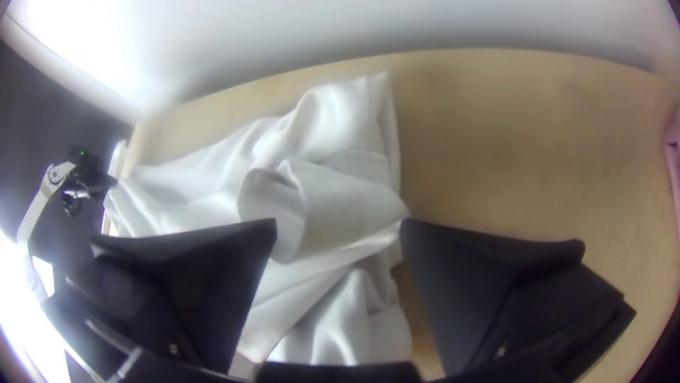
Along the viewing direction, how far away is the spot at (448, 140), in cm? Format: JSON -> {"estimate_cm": 15.6}
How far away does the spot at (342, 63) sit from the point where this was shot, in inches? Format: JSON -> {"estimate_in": 8.9}
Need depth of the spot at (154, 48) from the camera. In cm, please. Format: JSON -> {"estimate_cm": 38.6}
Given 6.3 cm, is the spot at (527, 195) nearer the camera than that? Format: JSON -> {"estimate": false}
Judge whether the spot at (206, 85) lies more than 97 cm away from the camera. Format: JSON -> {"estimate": false}
